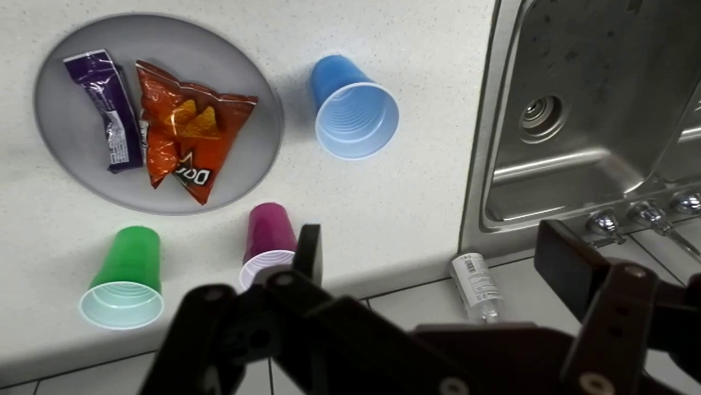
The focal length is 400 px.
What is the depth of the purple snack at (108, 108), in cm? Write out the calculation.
Real size ≈ 13.5 cm
Opposite edges: (85, 52), (133, 168)
Apparent size = √((133 − 85)² + (168 − 52)²) = 126 px
Distance = focal length × real size ÷ apparent size = 400 × 13.5 ÷ 126 = 42.9 cm
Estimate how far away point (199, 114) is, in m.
0.437
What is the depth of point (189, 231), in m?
0.595
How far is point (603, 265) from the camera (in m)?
0.122
